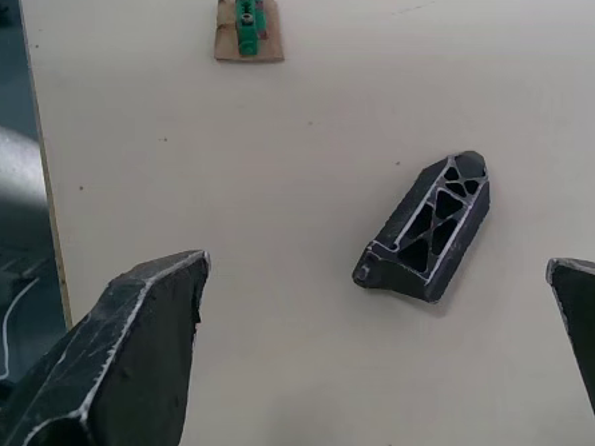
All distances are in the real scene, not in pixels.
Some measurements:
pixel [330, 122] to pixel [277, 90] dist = 3 cm
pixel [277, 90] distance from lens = 22 cm
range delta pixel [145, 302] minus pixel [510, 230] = -10 cm
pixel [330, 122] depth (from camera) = 21 cm
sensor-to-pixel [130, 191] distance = 19 cm
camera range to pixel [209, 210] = 18 cm
